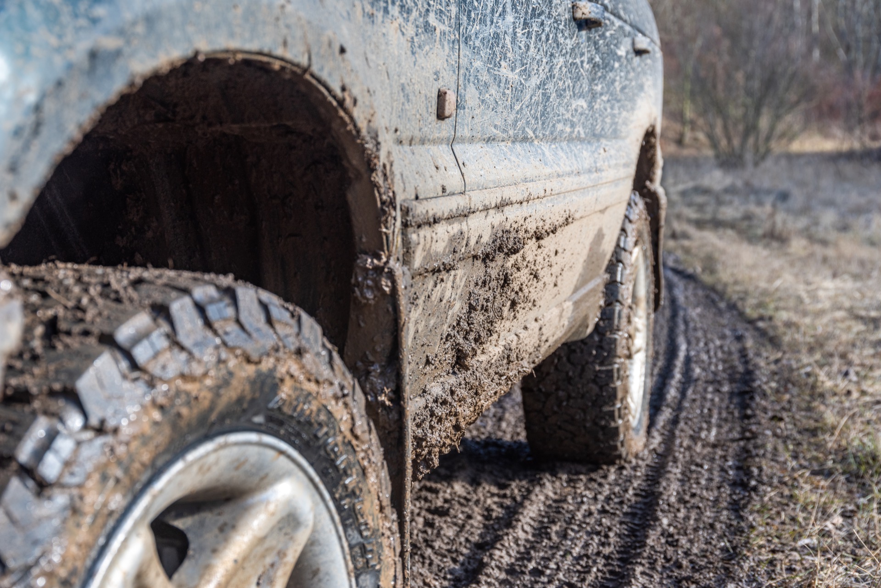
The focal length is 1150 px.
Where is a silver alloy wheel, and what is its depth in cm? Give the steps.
Position in the image: (638, 339)
Edge pixels: (634, 428), (641, 248)
Span in pixels = √((641 − 634)² + (428 − 248)²) = 180 px
Physical span ≈ 49.2 cm
Depth = focal length × physical span / span in pixels = 1150 × 49.2 / 180 = 314.3 cm
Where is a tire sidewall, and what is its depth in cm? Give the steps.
Position in the image: (645, 417)
Edge pixels: (634, 454), (643, 209)
Span in pixels = √((643 − 634)² + (454 − 209)²) = 245 px
Physical span ≈ 67.3 cm
Depth = focal length × physical span / span in pixels = 1150 × 67.3 / 245 = 315.9 cm
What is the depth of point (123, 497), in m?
1.603
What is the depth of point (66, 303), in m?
1.647
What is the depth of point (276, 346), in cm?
174.7
